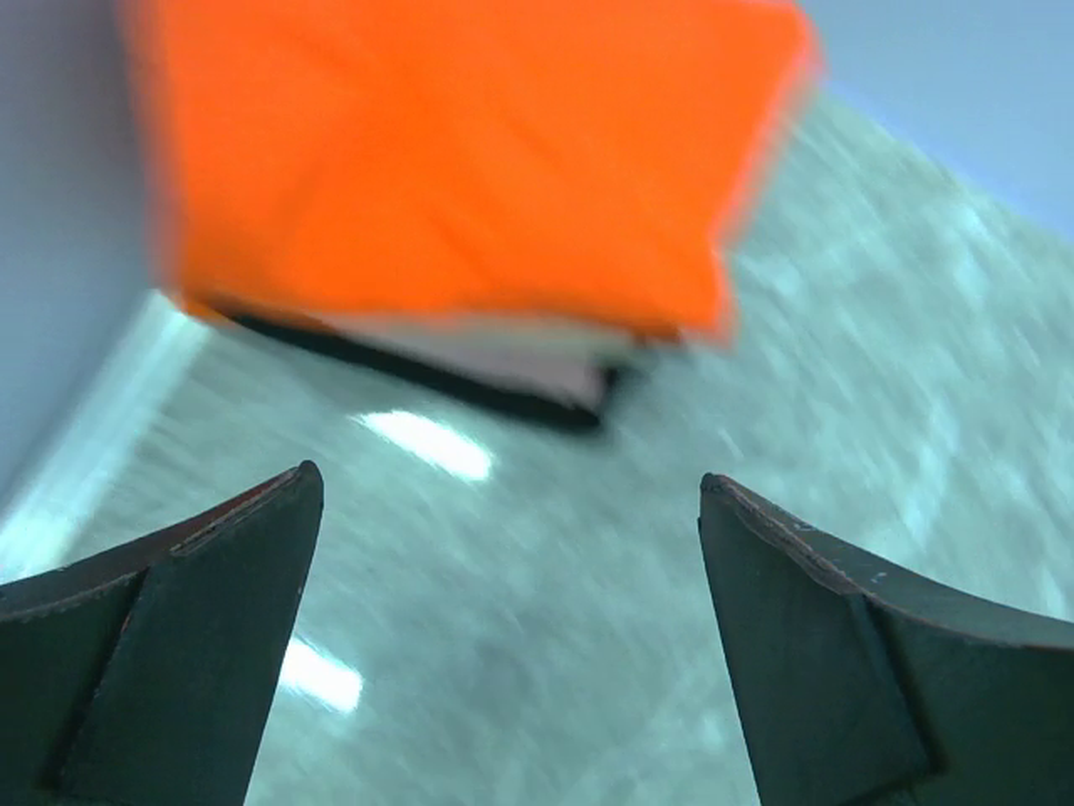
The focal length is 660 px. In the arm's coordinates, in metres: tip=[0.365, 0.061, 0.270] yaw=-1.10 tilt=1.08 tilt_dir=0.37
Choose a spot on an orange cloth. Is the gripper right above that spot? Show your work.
Orange cloth: at (408, 158)
Going straight down, the gripper lands at: (444, 514)
Gap right in the picture ≈ -0.029 m
Gap up in the picture ≈ 0.130 m
Picture right, in the arm's axes = (cos(yaw), sin(yaw)) = (cos(-1.10), sin(-1.10)) = (0.454, -0.891)
Picture up, in the arm's axes = (-sin(yaw), cos(yaw)) = (0.891, 0.454)
Move = gap right × picture right + gap up × picture up = -0.029 × (0.454, -0.891) + 0.130 × (0.891, 0.454) = (0.103, 0.085) m
Goal = tip + move = (0.365, 0.061) + (0.103, 0.085) = (0.468, 0.146) m
Length of the move = √(0.103² + 0.085²) = 0.134 m
Lined up (within 0.02 m)? 0.134 ≥ 0.02, so no
